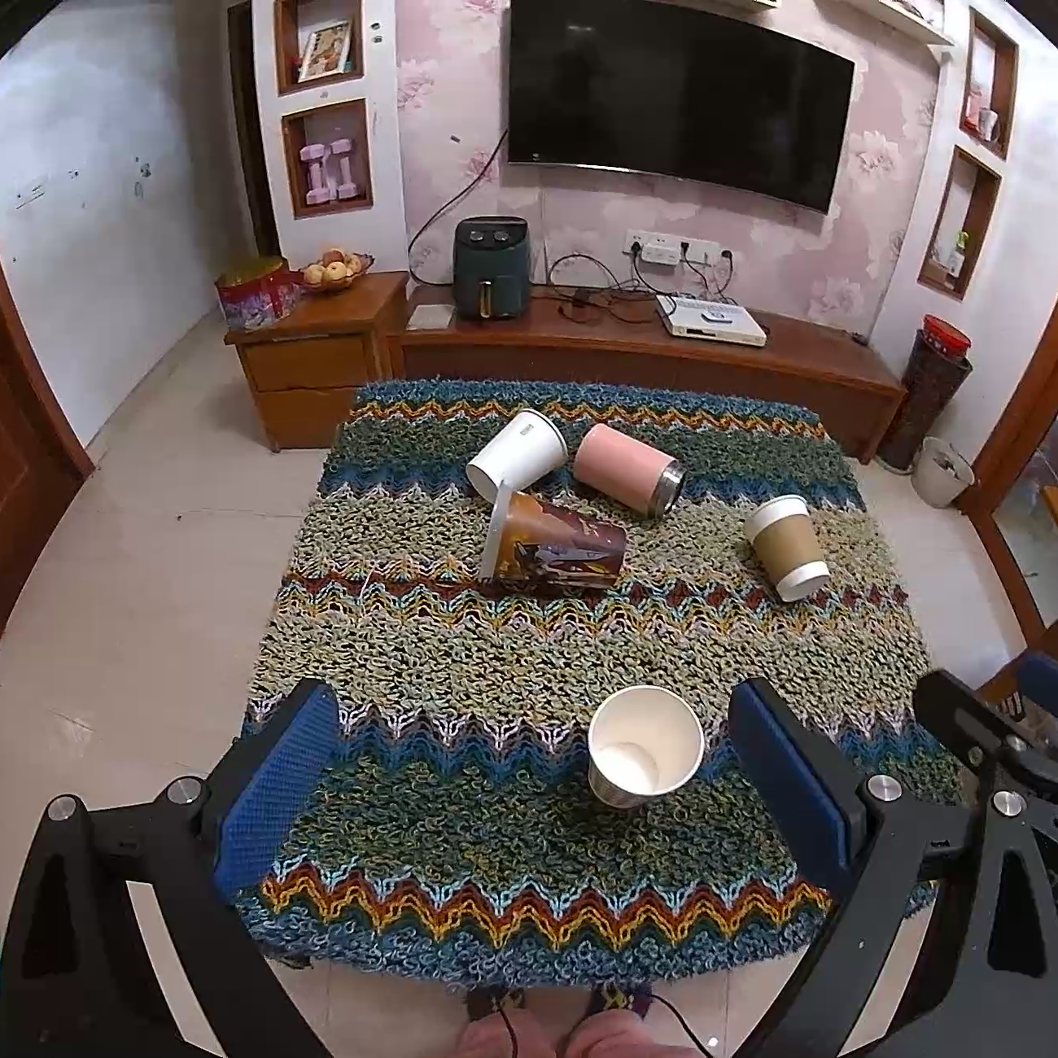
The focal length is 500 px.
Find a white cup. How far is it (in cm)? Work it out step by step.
Location: (528, 446)
Edges: (470, 482), (557, 428)
Size in the image = √((557 − 470)² + (482 − 428)²) = 102 px
Physical size ≈ 10.0 cm
Depth = focal length × physical size ÷ size in the image = 500 × 10.0 ÷ 102 = 49.0 cm
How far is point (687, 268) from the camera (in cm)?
147.9
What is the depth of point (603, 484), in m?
0.49
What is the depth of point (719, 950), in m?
0.25
